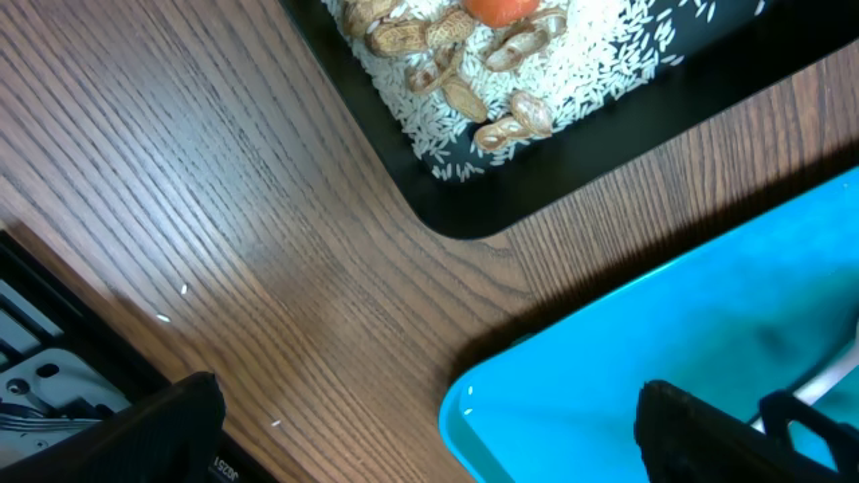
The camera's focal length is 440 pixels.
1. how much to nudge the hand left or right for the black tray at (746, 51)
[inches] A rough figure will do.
right 5
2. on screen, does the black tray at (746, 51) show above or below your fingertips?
above
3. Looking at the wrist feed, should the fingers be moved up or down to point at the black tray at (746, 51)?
up
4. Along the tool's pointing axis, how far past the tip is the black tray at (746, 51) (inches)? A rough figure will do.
5
